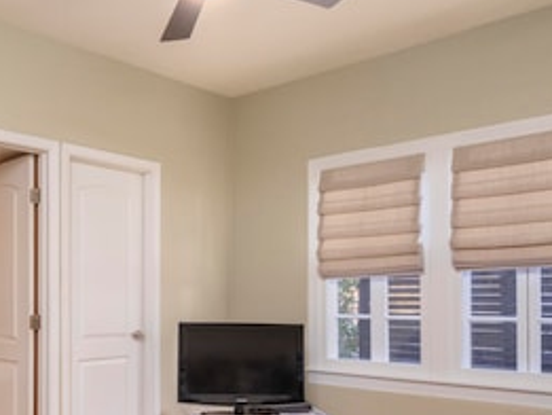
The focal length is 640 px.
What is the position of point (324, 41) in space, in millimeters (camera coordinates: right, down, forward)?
(254, -1006, 4329)

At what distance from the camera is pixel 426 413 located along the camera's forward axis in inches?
164

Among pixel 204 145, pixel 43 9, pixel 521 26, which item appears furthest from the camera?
pixel 204 145

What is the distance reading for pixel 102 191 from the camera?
4.19 meters

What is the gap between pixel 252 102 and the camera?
522 centimetres

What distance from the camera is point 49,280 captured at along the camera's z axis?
3688 millimetres

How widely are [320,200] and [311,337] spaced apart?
3.19 ft

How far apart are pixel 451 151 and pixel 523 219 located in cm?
61

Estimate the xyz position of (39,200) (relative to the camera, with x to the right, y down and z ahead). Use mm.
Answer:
(-1439, -61, 3757)

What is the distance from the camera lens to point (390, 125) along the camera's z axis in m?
4.57

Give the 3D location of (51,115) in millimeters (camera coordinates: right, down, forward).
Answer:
(-1367, -573, 3831)

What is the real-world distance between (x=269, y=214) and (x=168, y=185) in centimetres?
82

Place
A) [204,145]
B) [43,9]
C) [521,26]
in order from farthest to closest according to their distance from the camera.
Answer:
[204,145]
[521,26]
[43,9]

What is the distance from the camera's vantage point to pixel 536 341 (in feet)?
13.1

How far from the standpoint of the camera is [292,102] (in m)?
5.00

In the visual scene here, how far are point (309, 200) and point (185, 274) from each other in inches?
40.7

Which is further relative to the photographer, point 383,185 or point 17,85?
point 383,185

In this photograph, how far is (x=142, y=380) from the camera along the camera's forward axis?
4326mm

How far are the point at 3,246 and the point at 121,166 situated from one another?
3.18 feet

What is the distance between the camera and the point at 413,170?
14.5 feet

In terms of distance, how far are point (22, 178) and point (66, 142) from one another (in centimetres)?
36

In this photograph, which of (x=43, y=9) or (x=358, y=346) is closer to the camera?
(x=43, y=9)
